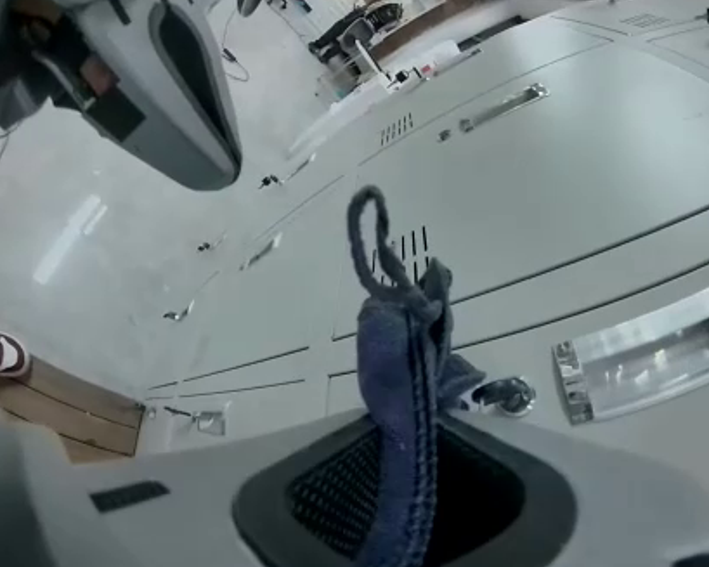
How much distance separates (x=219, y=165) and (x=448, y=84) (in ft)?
1.412

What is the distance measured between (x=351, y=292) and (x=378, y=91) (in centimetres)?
161.3

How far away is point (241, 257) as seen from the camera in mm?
563

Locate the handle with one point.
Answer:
[657,349]

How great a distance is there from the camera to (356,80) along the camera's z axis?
3.330 m

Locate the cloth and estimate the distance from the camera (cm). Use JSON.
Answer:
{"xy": [403, 415], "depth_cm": 8.8}

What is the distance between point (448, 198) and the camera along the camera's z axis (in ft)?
0.714

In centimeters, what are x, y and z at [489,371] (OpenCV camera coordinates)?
(7.3, 5.0, 12.7)

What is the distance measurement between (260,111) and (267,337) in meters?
2.104

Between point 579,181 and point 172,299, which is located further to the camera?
point 172,299

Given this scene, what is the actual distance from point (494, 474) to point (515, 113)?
31.0 cm

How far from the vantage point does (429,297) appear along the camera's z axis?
10.6 centimetres

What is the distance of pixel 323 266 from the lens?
0.994 feet

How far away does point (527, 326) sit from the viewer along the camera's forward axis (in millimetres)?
123

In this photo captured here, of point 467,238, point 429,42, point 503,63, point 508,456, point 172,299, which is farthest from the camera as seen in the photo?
point 429,42

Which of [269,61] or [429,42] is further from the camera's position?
[429,42]

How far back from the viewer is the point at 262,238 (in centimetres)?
52.7

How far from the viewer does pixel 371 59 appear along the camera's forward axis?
2257 millimetres

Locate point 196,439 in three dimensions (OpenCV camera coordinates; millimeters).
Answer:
(-237, 222, 334)
